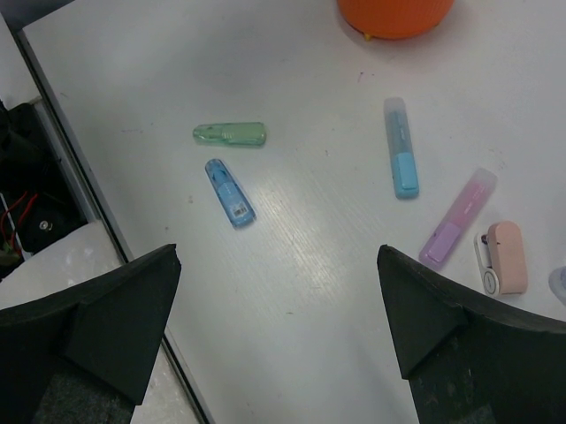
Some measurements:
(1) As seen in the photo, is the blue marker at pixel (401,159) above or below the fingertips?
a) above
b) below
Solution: a) above
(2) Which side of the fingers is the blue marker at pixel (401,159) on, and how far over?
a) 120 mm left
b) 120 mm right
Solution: b) 120 mm right
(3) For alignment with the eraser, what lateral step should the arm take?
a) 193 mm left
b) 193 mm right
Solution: b) 193 mm right
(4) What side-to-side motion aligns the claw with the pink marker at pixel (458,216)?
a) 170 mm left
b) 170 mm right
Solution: b) 170 mm right
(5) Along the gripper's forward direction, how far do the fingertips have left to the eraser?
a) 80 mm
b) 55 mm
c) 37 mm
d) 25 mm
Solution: a) 80 mm
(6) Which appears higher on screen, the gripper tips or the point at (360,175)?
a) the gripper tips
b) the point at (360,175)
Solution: b) the point at (360,175)
